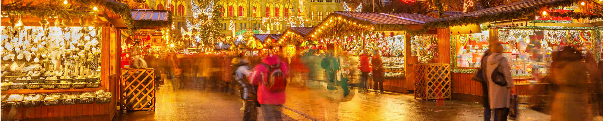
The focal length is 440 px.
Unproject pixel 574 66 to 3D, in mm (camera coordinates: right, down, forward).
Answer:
(2631, 54, 4227)

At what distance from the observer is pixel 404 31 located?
11.6 meters

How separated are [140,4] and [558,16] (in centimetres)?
1256

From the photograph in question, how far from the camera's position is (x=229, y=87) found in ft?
43.2

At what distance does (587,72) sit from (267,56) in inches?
249

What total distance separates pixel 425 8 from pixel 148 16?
19.6 m

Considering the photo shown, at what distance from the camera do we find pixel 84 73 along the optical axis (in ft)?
24.7

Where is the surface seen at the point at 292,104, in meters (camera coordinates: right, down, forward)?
(-0.18, 0.95, 9.42)

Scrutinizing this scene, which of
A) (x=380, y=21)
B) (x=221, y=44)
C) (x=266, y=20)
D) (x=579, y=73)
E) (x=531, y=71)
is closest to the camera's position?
(x=579, y=73)

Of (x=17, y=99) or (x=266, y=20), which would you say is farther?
(x=266, y=20)

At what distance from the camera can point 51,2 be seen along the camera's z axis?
5770mm

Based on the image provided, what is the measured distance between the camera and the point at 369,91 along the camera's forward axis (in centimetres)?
1270

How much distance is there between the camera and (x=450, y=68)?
10398 mm

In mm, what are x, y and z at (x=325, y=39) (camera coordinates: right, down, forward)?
(906, -803, 16594)

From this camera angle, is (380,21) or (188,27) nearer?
(380,21)

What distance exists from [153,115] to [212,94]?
408cm

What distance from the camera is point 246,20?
7025 centimetres

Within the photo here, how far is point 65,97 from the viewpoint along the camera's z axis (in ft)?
22.1

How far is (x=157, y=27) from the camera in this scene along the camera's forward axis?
1018 centimetres

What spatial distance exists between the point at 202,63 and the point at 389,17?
7.02 m

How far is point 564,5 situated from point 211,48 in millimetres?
47448

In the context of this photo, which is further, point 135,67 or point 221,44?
point 221,44

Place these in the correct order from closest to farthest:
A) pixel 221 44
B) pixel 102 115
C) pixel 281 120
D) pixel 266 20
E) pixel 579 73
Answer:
pixel 579 73 → pixel 281 120 → pixel 102 115 → pixel 266 20 → pixel 221 44
